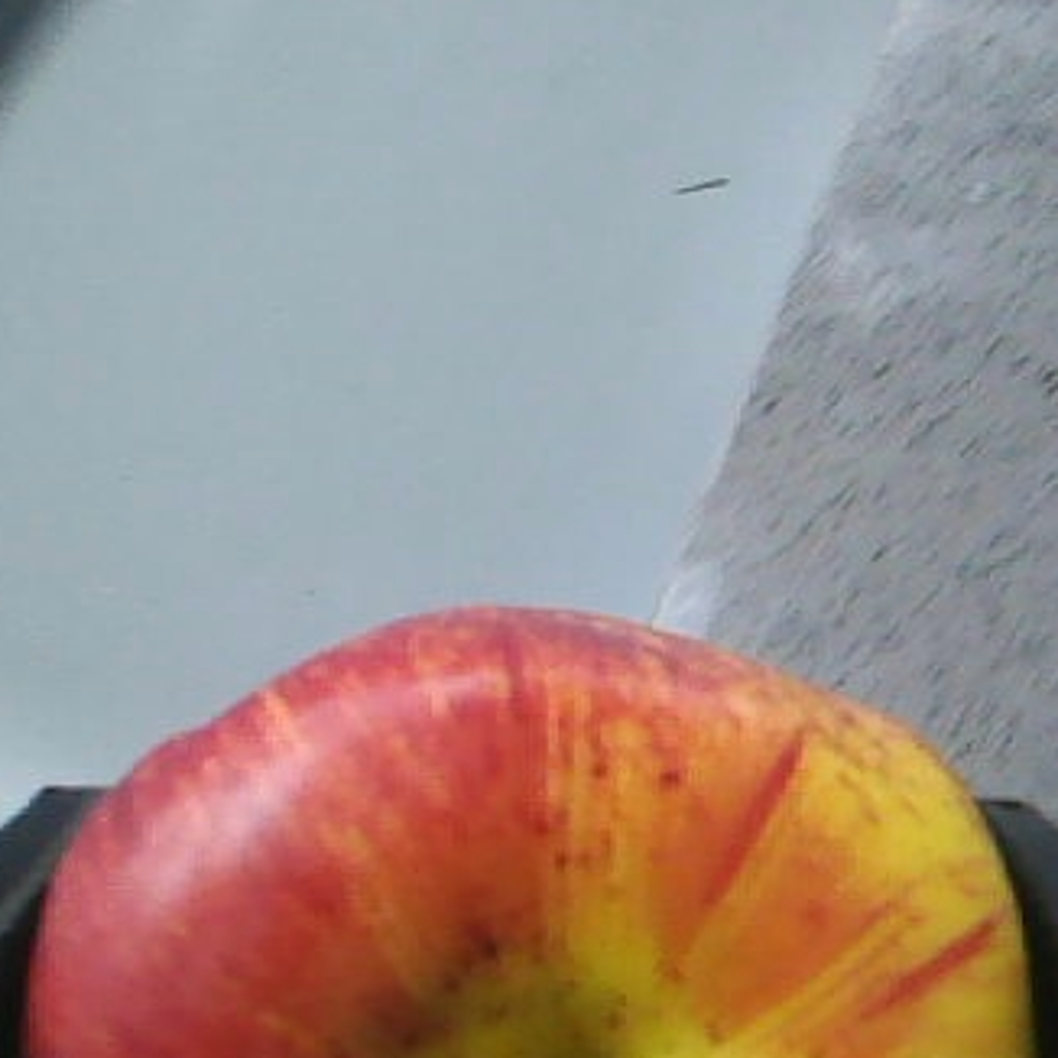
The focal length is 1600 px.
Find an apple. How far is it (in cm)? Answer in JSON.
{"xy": [533, 890], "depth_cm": 8.9}
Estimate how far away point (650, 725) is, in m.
0.09
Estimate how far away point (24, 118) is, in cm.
173.8
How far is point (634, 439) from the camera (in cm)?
133.4
